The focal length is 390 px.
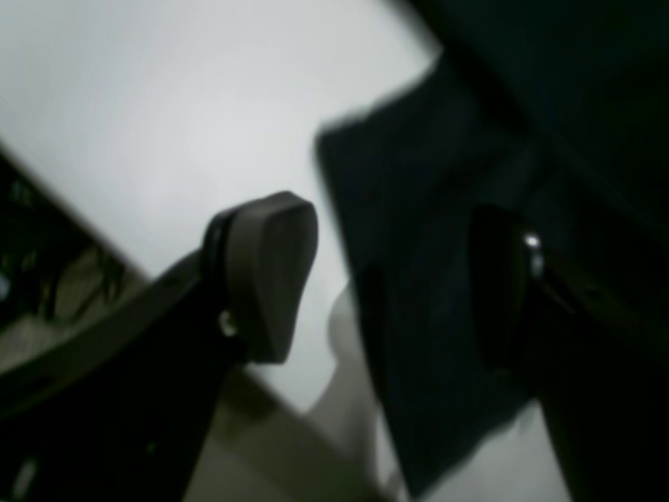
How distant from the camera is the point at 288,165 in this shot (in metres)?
0.144

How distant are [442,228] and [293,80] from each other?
89mm

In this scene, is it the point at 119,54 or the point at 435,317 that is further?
the point at 435,317

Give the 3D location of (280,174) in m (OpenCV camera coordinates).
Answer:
(-0.019, -0.028, 0.143)

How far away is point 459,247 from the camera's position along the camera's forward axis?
0.177 m

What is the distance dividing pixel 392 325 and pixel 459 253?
4.7 centimetres

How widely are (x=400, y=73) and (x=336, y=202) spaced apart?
61 mm

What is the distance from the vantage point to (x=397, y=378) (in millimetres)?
169

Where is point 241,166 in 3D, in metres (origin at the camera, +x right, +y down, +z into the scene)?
(-0.031, -0.029, 0.138)

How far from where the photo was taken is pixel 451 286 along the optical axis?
0.175 m

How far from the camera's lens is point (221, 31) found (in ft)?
0.435

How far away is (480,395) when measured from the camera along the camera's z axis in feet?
0.609

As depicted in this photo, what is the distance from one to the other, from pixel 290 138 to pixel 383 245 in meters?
0.056

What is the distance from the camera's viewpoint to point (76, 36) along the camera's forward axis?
118mm

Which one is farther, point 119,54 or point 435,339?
point 435,339

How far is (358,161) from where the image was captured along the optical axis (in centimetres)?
15.4

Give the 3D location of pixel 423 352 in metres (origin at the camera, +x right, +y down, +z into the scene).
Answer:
(0.041, 0.046, 0.171)

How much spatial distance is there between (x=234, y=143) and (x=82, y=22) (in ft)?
0.167

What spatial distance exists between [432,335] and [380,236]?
0.052 meters

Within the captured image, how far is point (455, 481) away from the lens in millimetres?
189
